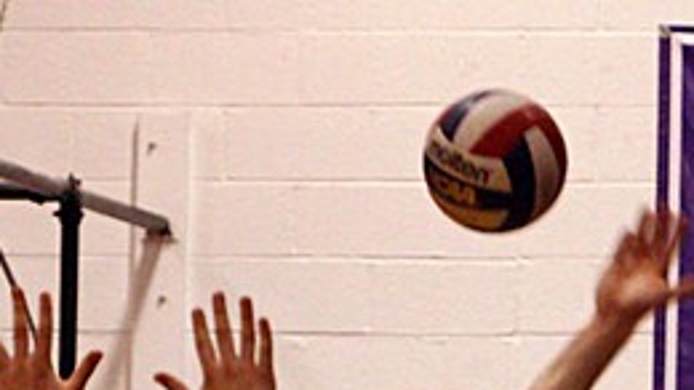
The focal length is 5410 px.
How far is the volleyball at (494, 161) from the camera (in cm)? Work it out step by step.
Edges: (421, 162), (568, 161)
Real size ≈ 26.3 cm
Apparent size = √((568 − 421)² + (162 − 161)²) = 147 px
Distance from the camera = focal length × real size ÷ apparent size = 5410 × 26.3 ÷ 147 = 967.9 cm
